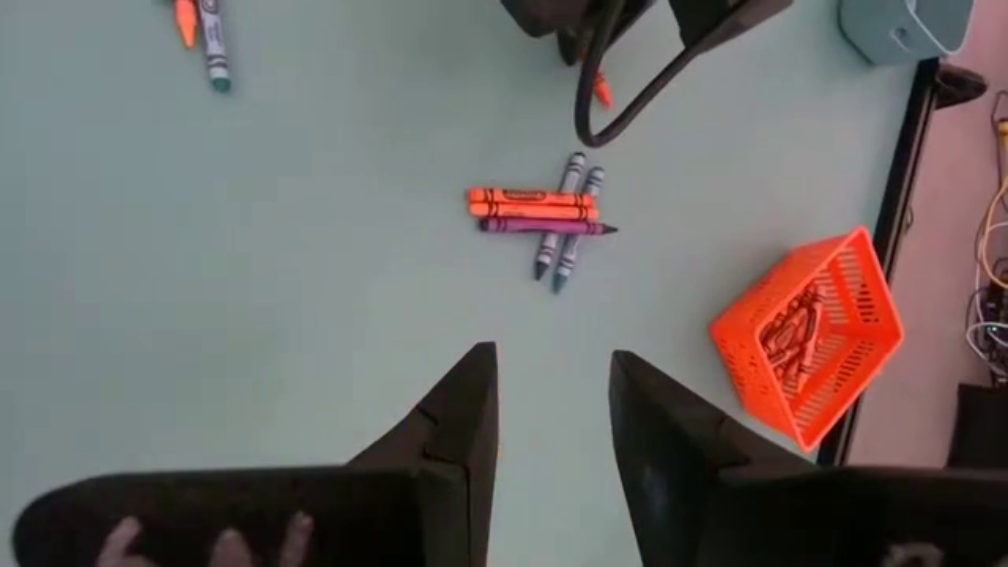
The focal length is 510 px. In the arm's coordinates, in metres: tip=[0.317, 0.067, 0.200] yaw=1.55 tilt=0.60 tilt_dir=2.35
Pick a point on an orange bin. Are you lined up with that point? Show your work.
Orange bin: pixel (835, 262)
Where the gripper would land if lowered vertically: (376, 337)
Offset right in the image: about 0.369 m
Offset up in the image: about 0.057 m
Image right, in the arm's axes = (cos(yaw), sin(yaw)) = (cos(1.55), sin(1.55)) = (0.021, 1.000)
Image up, in the arm's axes = (-sin(yaw), cos(yaw)) = (-1.000, 0.021)
Move = offset right * image right + offset up * image up = 0.369 * (0.021, 1.000) + 0.057 * (-1.000, 0.021) = (-0.049, 0.370) m
Target = tip + move = (0.317, 0.067) + (-0.049, 0.370) = (0.268, 0.437) m
Distance to move = sqrt((-0.049)^2 + 0.370^2) = 0.373 m
Lined up (within 0.02 m)? 0.373 >= 0.02, so no
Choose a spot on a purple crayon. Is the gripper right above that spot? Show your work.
Purple crayon: pixel (492, 226)
Where the gripper would land if lowered vertically: (376, 337)
Offset right in the image: about 0.067 m
Offset up in the image: about 0.066 m
Image right, in the arm's axes = (cos(yaw), sin(yaw)) = (cos(1.55), sin(1.55)) = (0.021, 1.000)
Image up, in the arm's axes = (-sin(yaw), cos(yaw)) = (-1.000, 0.021)
Move = offset right * image right + offset up * image up = 0.067 * (0.021, 1.000) + 0.066 * (-1.000, 0.021) = (-0.065, 0.068) m
Target = tip + move = (0.317, 0.067) + (-0.065, 0.068) = (0.252, 0.135) m
Distance to move = sqrt((-0.065)^2 + 0.068^2) = 0.094 m
Lined up (within 0.02 m)? 0.094 >= 0.02, so no
